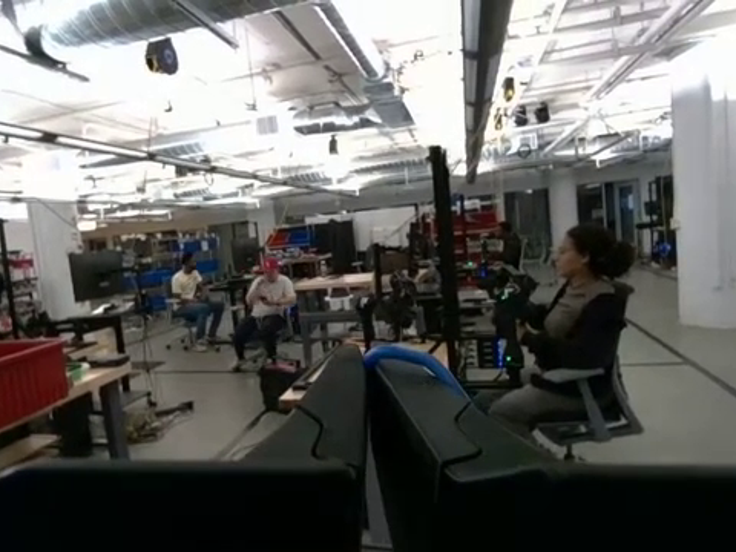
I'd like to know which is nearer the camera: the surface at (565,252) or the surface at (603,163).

surface at (565,252)

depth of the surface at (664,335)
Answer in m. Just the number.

5.07

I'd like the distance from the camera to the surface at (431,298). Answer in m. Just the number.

3.30

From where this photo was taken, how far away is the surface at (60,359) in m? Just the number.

1.59

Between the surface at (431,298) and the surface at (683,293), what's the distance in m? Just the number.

3.17

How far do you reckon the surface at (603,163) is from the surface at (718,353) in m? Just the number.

2.20

